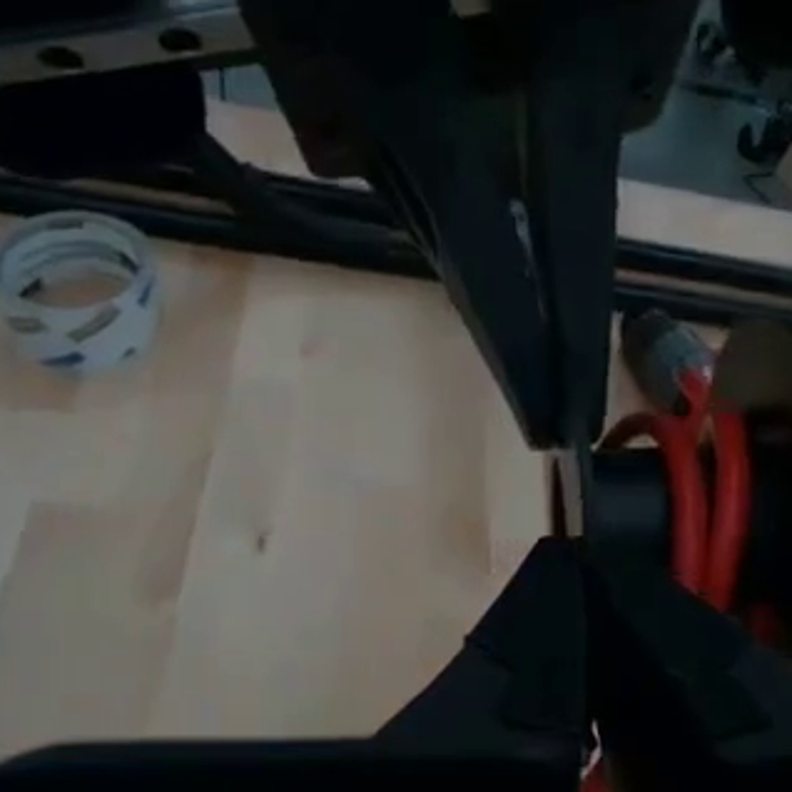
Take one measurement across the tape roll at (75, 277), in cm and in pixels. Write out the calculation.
Real size ≈ 10.6 cm
Edges: (53, 213), (105, 367)
Size in pixels = √((105 − 53)² + (367 − 213)²) = 163 px
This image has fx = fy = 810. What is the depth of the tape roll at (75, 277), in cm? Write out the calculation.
Distance from the camera = focal length × real size / size in pixels = 810 × 10.6 / 163 = 52.7 cm
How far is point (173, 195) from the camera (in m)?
0.60
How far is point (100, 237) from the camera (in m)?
0.52
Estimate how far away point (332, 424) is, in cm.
52.4
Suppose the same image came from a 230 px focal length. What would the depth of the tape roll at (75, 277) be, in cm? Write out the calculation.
Distance from the camera = focal length × real size / size in pixels = 230 × 10.6 / 163 = 15.0 cm
